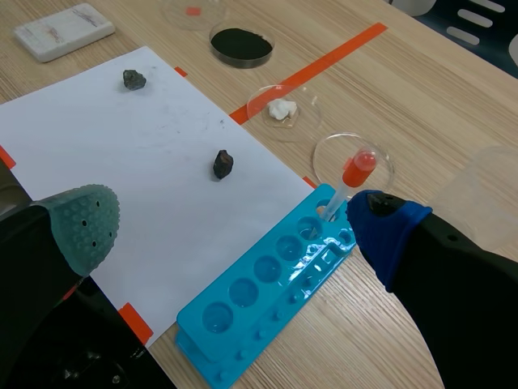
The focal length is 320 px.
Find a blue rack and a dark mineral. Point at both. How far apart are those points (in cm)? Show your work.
Blue rack: at (231, 322), depth ≈ 24.1 cm
Dark mineral: at (223, 162), depth ≈ 31.3 cm
Difference across the image ≈ 12.9 cm
Depth difference = 31.3 - 24.1 = 7.2 cm
Total distance = √(difference across the image² + depth difference²) = √(12.9² + 7.2²) = 14.8 cm
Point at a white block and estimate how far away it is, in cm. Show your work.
Position in the image: (51, 36)
Edge pixels: (25, 46), (104, 18)
Apparent size = √((104 - 25)² + (46 - 18)²) = 84 px
True size ≈ 10.0 cm
Depth = focal length × true size / apparent size = 320 × 10.0 / 84 = 38.1 cm
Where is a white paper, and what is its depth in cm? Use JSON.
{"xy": [148, 142], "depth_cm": 33.9}
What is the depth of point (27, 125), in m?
0.33
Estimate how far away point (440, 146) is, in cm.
38.7
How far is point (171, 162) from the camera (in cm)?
32.9
